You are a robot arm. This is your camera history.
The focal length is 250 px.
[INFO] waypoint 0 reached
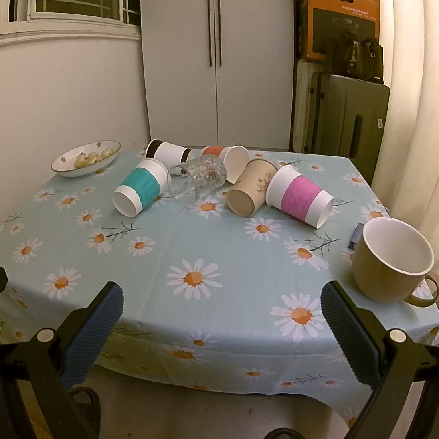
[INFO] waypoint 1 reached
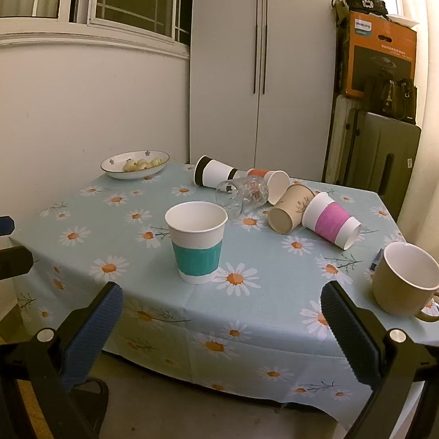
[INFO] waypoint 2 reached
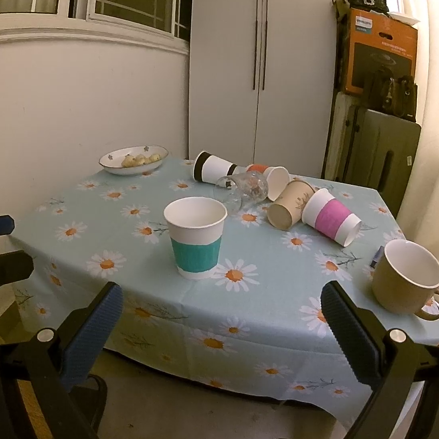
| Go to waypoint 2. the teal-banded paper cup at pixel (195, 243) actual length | 9.8 centimetres. |
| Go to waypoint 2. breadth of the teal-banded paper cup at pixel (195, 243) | 6.3 centimetres. |
